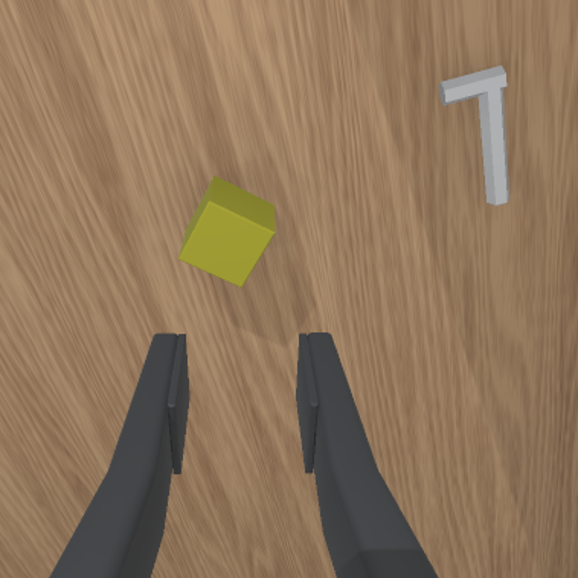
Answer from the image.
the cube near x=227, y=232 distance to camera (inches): 8.4
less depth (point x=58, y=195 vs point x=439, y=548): point x=58, y=195
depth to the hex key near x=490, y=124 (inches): 8.6
